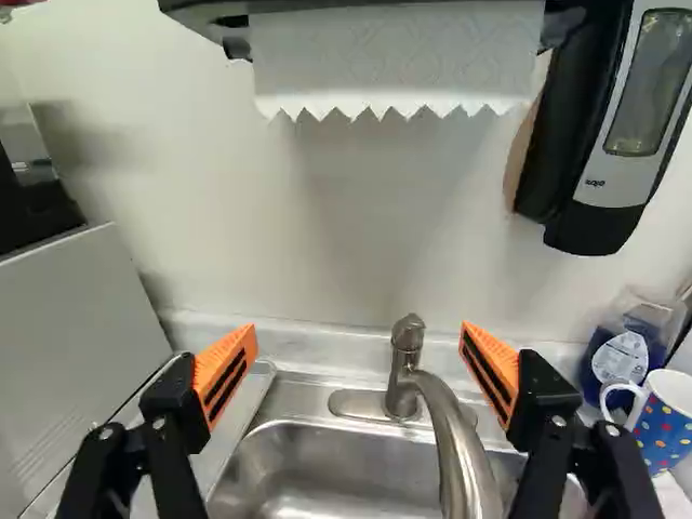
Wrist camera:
Is distance camera to the surface at <437, 428> smaller than 0.1 m?
Answer:
no
Please report the distance between the lens and the surface at <280, 369>.
Answer:
About 0.549 m.
Find the distance between the surface at <482, 409> and the surface at <437, 428>.
Answer:
Looks like 0.283 m.
The surface at <358, 373> is how far from the camera?
Answer:
Somewhere near 0.533 m.
Tell me how far into the scene the surface at <607, 125> sits, measured from the camera.
Answer:
0.246 m from the camera.
Along the viewing direction, how far away is the surface at <482, 409>?
Answer:
Approximately 0.462 m.
What's the z-distance of the surface at <229, 95> from the camera?
Answer:
It's roughly 0.367 m from the lens.
What's the camera depth reading for the surface at <197, 132>?
Answer:
0.397 m or so.
